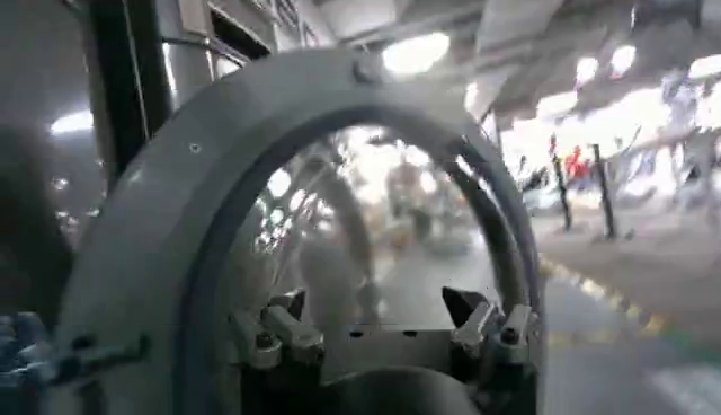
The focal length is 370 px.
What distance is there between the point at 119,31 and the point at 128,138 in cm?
9.8

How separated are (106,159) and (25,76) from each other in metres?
0.07

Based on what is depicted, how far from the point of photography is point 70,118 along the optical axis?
0.874 ft

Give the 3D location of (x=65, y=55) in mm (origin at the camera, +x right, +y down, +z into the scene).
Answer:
(-216, -114, 270)

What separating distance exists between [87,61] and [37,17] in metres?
0.04

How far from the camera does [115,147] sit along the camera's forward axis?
30.3 centimetres

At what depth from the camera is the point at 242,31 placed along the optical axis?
1.665 ft

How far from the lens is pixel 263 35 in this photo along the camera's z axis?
0.57 m

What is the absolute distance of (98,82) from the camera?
29.5 centimetres

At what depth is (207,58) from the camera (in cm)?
41.6

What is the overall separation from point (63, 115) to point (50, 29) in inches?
2.37

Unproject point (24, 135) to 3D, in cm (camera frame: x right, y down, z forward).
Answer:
(-21.3, -4.8, 23.3)

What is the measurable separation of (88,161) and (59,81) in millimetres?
57

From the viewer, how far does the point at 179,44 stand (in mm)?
383

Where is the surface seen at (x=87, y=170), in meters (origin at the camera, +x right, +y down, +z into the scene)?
(-0.203, -0.031, 0.272)

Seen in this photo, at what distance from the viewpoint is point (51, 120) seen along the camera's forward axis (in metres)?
0.25

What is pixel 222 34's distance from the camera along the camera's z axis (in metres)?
0.46
